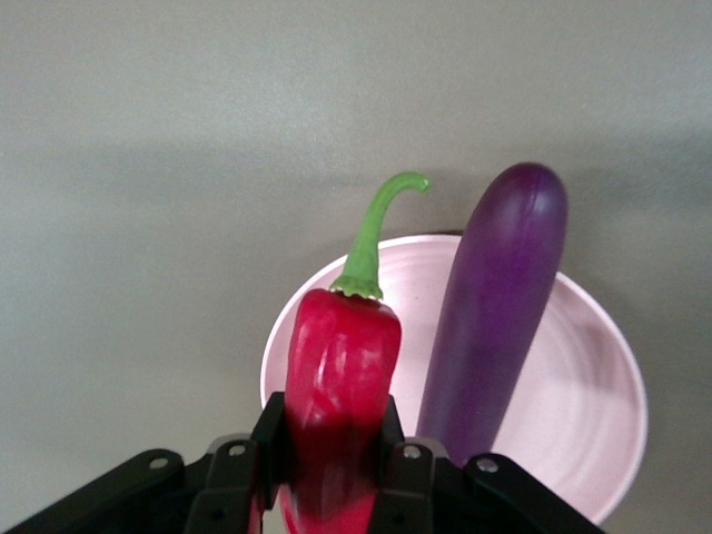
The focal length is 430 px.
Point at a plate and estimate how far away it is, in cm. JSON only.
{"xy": [574, 425], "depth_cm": 23.1}
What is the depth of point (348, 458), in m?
0.122
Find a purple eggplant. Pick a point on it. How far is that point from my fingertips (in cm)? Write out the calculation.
Where the fingertips would meet: pixel (332, 434), depth ≈ 16.4 cm
Purple eggplant: pixel (507, 256), depth ≈ 15.6 cm
Forward = object depth - fingertip depth = 15.6 - 16.4 = -0.8 cm
Right of the fingertips ≈ 6.4 cm
Down from the fingertips ≈ -6.8 cm
Distance = √(forward² + right² + down²) = √((-0.8)² + 6.4² + (-6.8)²) = 9.4 cm
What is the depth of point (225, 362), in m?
0.284
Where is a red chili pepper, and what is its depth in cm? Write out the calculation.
Position in the image: (345, 347)
Opposite edges: (290, 342), (395, 360)
Size in the image = √((395 - 290)² + (360 - 342)²) = 107 px
Physical size ≈ 3.1 cm
Distance from the camera = focal length × physical size / size in the image = 430 × 3.1 / 107 = 12.5 cm
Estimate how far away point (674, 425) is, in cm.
22.6
